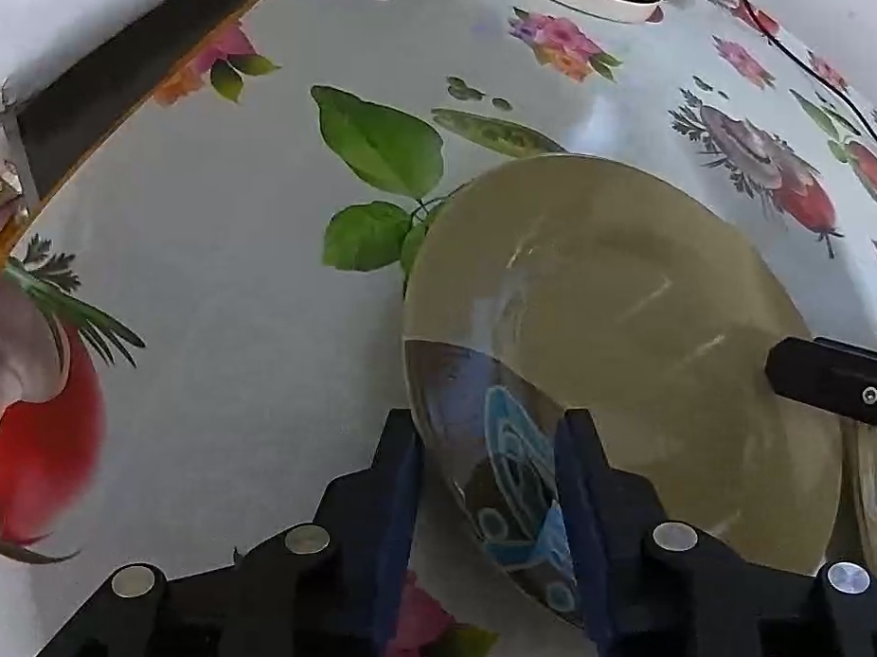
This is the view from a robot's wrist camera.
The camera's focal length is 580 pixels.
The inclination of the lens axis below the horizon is 57°.
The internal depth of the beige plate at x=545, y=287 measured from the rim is 1.2cm.
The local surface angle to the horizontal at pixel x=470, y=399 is 13°.
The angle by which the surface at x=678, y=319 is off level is 9°.
